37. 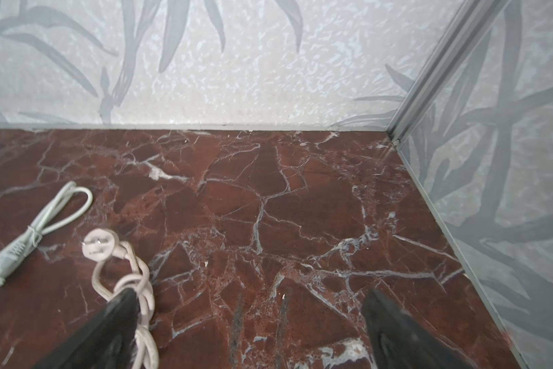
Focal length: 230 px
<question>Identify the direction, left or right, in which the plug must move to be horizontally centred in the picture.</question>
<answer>Right.</answer>
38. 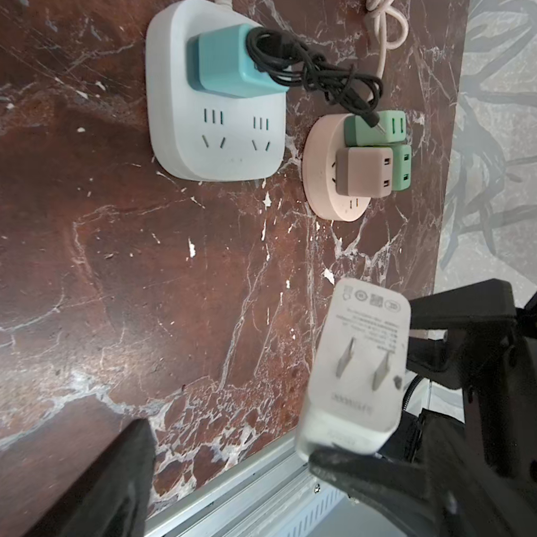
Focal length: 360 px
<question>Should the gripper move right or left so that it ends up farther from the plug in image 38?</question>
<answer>Left.</answer>
